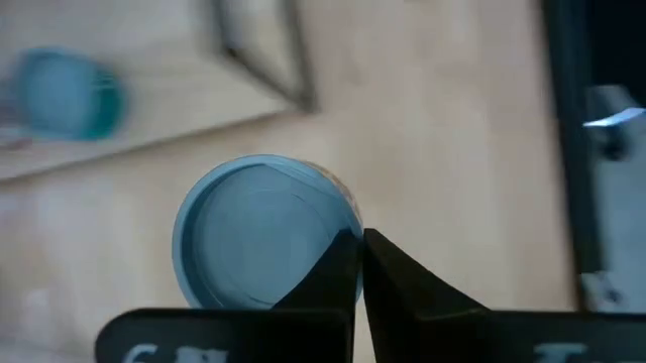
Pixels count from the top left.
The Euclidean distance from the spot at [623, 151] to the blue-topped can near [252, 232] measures 30.3 cm.
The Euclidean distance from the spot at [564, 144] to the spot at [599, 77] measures 5.7 cm.
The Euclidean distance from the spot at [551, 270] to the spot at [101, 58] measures 39.9 cm.
